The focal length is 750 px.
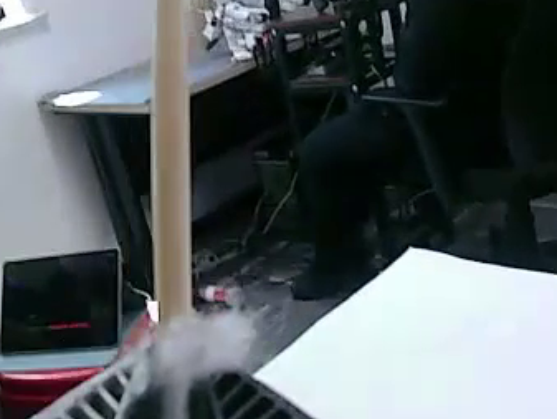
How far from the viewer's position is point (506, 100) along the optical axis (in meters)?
1.577

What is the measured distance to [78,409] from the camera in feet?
0.370

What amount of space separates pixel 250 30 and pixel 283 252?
26.35 inches

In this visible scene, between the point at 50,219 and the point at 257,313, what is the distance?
70.7cm

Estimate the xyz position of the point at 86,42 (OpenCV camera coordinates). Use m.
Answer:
(-0.582, -0.509, 2.235)

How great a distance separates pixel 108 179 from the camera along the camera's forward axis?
2186 millimetres

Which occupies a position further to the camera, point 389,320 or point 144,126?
point 144,126

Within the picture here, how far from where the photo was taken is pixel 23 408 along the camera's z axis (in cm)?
121.6

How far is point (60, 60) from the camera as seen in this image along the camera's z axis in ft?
7.154

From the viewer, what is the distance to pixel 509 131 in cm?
161.8

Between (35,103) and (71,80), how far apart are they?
14.0 cm

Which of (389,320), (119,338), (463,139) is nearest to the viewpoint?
(389,320)

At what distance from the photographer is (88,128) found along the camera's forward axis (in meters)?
2.156

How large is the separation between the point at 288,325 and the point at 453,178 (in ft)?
1.875

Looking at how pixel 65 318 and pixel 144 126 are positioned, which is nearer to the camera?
pixel 65 318

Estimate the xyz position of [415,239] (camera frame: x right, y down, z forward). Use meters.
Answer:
(0.366, 0.080, 2.068)

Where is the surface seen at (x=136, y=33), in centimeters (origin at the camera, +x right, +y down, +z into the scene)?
(-45.0, -55.7, 234.6)

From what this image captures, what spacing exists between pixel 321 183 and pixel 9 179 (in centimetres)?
90.6

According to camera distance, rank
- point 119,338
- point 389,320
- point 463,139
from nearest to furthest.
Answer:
point 389,320 < point 119,338 < point 463,139

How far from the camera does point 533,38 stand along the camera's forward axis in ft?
4.981

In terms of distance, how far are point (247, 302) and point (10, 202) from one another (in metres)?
0.749

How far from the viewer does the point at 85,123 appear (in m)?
2.190

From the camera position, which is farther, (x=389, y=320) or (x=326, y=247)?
(x=326, y=247)
